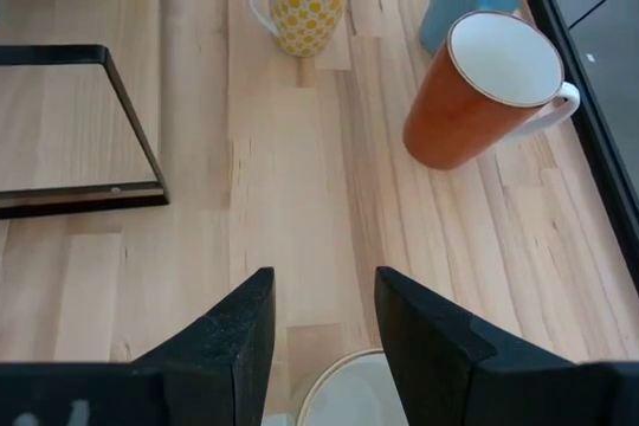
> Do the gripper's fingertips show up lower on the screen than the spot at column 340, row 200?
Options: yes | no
yes
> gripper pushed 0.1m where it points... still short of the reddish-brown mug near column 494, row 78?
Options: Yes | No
Yes
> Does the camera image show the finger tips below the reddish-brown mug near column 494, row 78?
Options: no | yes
yes
